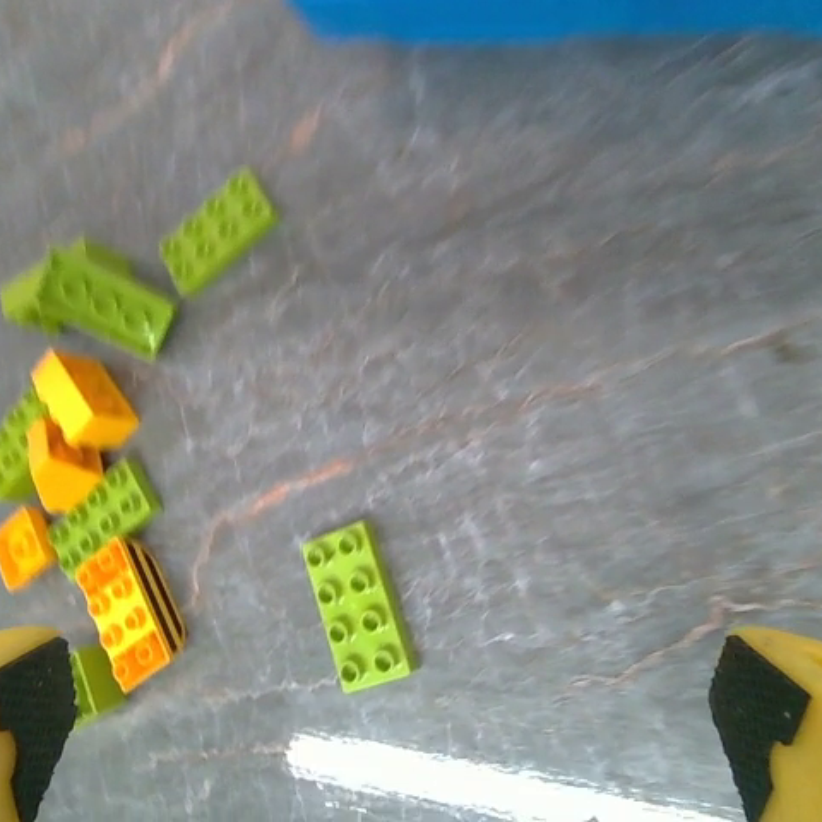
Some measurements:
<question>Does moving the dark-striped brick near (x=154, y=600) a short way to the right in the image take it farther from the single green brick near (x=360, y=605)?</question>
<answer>no</answer>
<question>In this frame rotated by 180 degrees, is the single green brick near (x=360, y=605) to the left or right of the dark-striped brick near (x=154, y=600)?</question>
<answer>left</answer>
